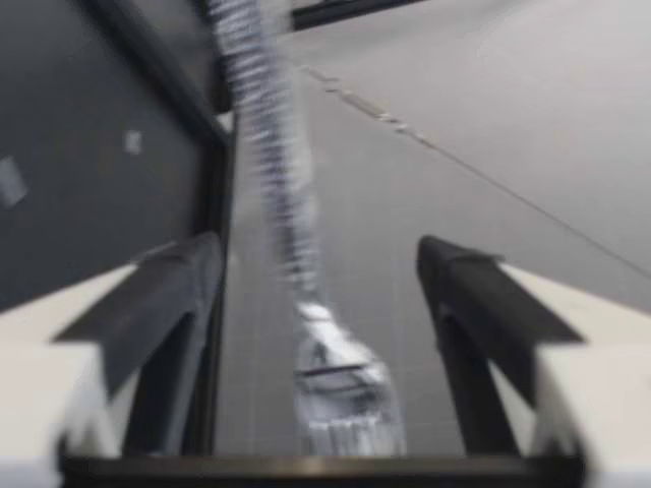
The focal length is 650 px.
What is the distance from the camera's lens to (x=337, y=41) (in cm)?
85.9

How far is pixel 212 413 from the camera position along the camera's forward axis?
62.6 centimetres

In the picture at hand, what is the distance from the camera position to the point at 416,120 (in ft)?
2.490

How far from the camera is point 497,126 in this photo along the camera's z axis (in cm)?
72.5

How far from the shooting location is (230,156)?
2.542 feet

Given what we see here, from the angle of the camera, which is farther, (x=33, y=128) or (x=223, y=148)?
(x=223, y=148)

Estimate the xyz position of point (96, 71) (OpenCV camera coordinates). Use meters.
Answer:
(-0.194, -0.157, 0.558)

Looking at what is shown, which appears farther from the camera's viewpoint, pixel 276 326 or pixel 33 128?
pixel 276 326

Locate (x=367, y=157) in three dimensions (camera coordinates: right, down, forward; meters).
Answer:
(0.053, -0.113, 0.755)

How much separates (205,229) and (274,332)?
0.483 ft

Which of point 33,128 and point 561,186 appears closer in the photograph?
point 33,128

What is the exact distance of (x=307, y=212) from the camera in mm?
738

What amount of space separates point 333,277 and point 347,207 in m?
0.087

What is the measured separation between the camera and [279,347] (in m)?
0.665

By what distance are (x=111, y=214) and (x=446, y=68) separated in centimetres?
44.8

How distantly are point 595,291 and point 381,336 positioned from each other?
0.673 ft

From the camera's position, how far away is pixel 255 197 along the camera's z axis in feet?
2.522

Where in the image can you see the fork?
[276, 193]
